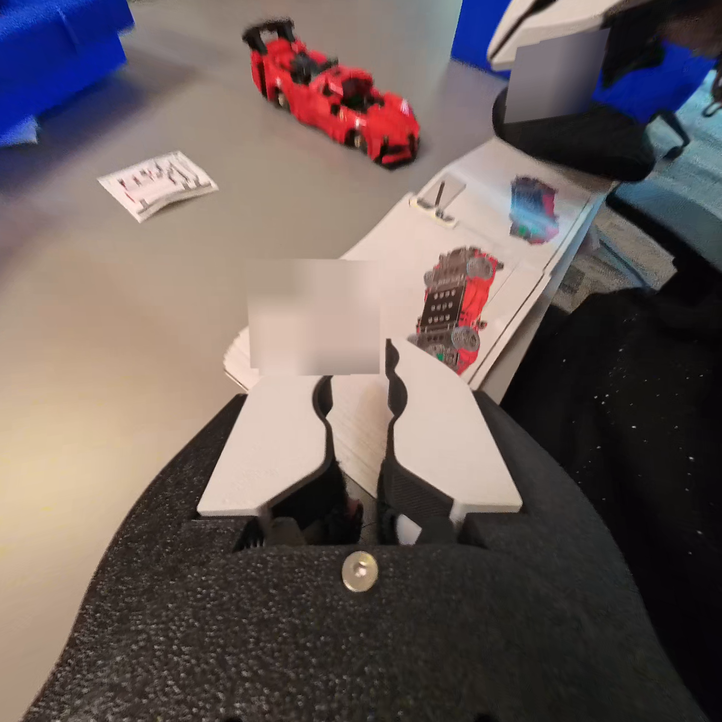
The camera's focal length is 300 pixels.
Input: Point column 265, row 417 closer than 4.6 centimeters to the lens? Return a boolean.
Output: false
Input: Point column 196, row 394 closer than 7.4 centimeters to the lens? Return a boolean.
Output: false
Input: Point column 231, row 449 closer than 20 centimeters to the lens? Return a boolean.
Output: true
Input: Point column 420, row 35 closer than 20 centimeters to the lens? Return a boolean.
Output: false
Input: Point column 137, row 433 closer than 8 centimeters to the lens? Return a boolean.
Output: false
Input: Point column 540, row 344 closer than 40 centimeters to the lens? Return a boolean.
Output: true
